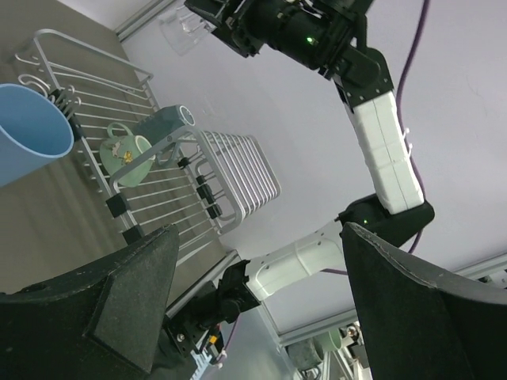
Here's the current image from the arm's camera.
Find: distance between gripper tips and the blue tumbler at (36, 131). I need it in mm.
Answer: Around 356 mm, I'd say.
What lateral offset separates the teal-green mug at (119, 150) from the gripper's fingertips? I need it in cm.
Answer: For the teal-green mug at (119, 150): 24 cm to the left.
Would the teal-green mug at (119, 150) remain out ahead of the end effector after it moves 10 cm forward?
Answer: Yes.
